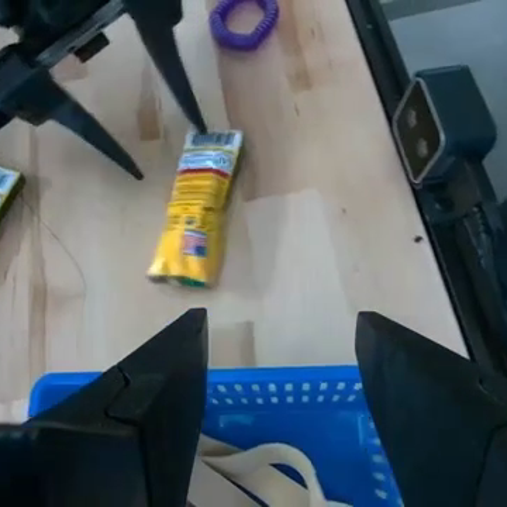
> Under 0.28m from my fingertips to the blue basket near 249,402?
Yes.
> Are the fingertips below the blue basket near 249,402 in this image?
No.
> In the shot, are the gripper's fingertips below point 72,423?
No.
